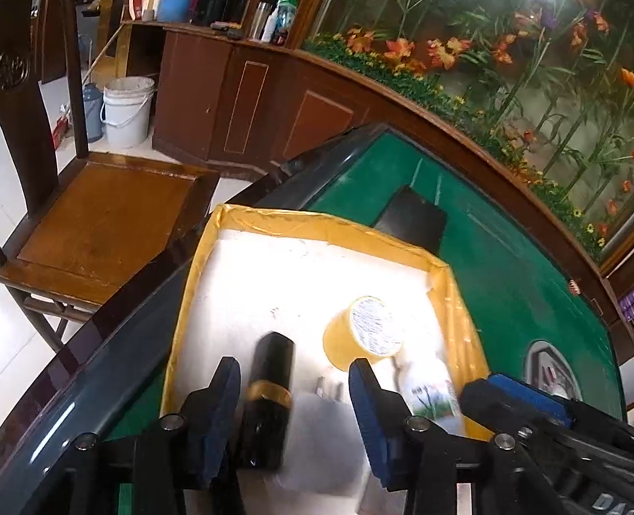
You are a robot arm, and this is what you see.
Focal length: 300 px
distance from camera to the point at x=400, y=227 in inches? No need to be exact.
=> Approx. 12 inches.
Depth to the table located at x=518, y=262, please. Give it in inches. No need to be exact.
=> Approx. 17 inches.
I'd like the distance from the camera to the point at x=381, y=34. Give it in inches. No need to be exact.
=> Approx. 38 inches.
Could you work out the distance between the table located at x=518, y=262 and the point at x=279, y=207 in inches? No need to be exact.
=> Approx. 16 inches.
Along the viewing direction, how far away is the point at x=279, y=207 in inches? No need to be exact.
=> Approx. 10 inches.
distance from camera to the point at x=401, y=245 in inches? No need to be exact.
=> Approx. 8 inches.
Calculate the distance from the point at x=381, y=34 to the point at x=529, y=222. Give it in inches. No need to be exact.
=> Approx. 39 inches.
